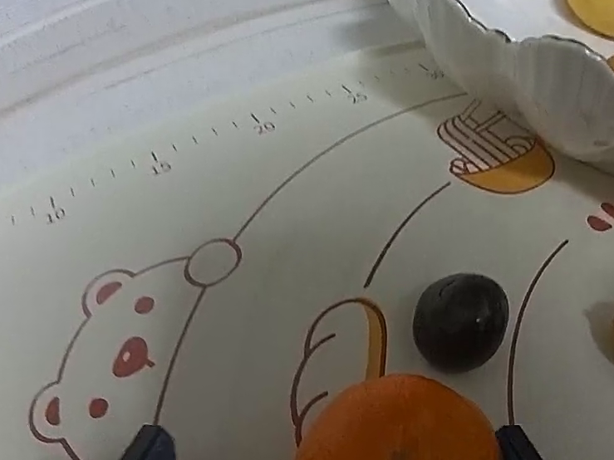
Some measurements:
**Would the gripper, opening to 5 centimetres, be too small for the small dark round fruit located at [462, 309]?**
No.

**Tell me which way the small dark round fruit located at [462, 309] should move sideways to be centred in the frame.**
Left.

